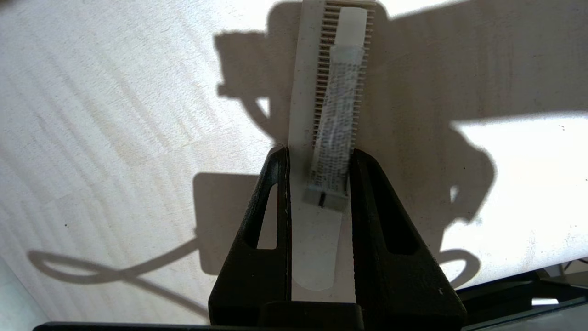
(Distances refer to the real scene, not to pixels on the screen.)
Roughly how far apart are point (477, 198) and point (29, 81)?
0.187m

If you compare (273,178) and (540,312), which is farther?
(540,312)

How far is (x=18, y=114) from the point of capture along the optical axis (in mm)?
124

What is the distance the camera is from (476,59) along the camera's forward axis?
103 mm

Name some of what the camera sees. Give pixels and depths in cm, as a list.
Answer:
- comb (306, 92): 11.2 cm
- small white tube (337, 124): 11.2 cm

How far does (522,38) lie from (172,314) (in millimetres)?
195

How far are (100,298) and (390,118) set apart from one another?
17.1cm

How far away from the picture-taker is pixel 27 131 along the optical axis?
126 millimetres

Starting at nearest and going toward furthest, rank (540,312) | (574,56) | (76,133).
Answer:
(574,56)
(76,133)
(540,312)

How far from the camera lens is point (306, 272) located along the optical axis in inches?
5.49

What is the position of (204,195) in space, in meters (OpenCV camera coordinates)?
(-0.039, 0.011, 0.130)

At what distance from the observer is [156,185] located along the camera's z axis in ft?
0.428

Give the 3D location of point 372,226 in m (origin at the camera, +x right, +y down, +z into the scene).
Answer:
(0.022, 0.016, 0.086)

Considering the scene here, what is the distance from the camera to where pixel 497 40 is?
0.331 feet

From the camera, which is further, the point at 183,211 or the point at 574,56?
the point at 183,211

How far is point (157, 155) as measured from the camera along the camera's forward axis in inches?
4.94

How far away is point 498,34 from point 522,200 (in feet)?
0.217

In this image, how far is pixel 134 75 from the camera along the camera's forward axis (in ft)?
0.375
